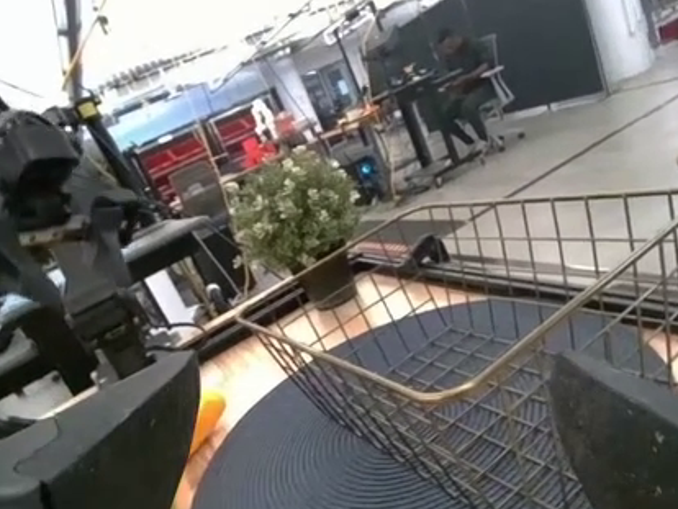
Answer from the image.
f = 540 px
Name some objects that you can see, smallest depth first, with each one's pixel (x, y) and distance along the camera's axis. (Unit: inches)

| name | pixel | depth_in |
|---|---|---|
| potted plant | [297, 215] | 26.6 |
| office chair | [495, 108] | 188.6 |

